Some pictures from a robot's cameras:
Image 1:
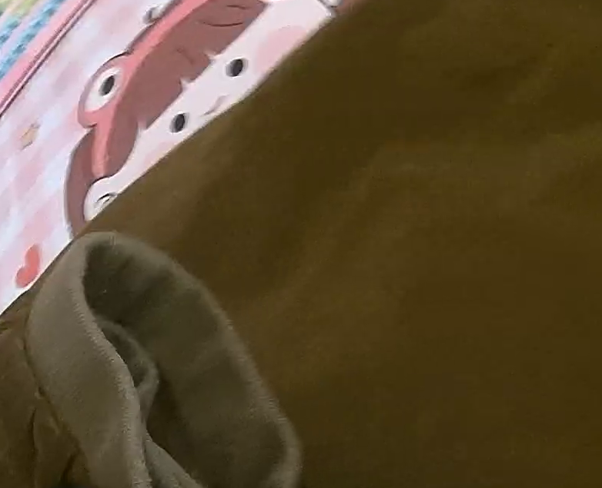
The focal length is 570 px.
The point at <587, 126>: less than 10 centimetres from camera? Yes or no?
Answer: no
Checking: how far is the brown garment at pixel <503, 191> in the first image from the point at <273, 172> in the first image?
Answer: Straight line: 7.0 centimetres.
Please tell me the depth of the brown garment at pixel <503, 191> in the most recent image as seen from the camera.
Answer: About 14.7 centimetres.
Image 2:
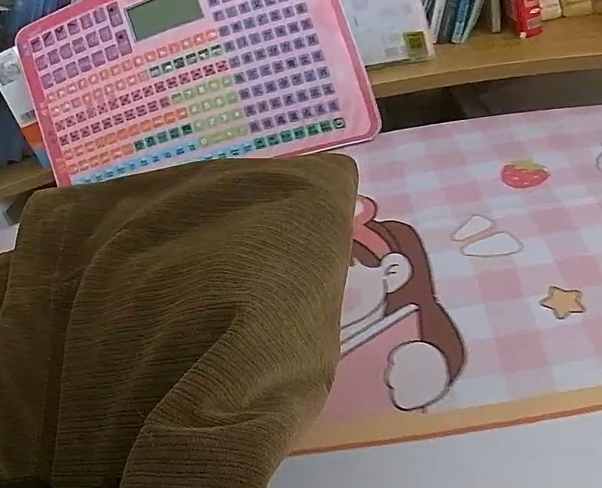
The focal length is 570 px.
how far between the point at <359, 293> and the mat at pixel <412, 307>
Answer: I get 3.6 centimetres.
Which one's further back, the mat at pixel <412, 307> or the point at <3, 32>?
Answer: That's the point at <3, 32>.
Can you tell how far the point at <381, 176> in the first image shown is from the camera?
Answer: 16.8 centimetres or so.
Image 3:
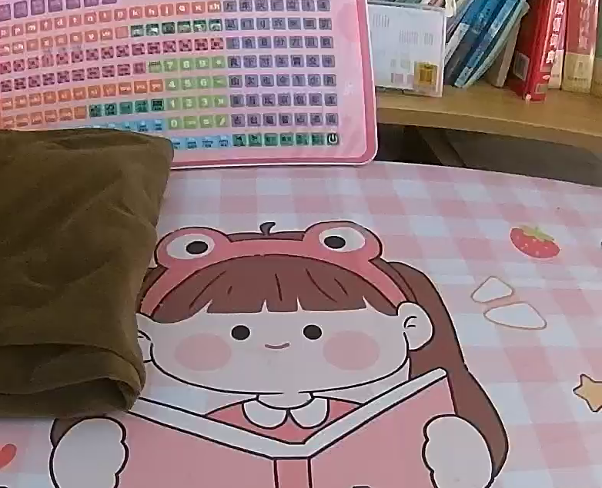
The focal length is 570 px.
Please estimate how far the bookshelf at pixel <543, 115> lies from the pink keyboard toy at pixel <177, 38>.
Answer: The distance is about 33.2 centimetres.
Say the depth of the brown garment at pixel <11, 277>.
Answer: Looks like 24.5 centimetres.
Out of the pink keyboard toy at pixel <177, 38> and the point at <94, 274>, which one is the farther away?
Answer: The pink keyboard toy at pixel <177, 38> is the more distant one.
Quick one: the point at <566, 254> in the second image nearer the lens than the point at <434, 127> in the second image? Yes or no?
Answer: yes
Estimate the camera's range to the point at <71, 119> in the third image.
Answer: Estimated at 42.2 centimetres.
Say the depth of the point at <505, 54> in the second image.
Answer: Maybe 51.1 centimetres.
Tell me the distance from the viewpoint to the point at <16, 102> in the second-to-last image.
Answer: The depth is 54.5 centimetres.
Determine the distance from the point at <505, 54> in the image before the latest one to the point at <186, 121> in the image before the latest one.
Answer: I'd say 31.0 centimetres.
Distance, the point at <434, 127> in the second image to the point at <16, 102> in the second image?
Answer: They're about 41.5 centimetres apart.
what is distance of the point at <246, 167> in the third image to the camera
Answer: Maybe 44.7 centimetres.
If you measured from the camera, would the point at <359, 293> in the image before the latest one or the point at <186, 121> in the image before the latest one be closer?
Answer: the point at <359, 293> in the image before the latest one
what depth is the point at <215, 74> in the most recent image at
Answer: Maybe 43.3 centimetres.
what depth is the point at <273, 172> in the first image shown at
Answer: It's about 17.9 centimetres away.
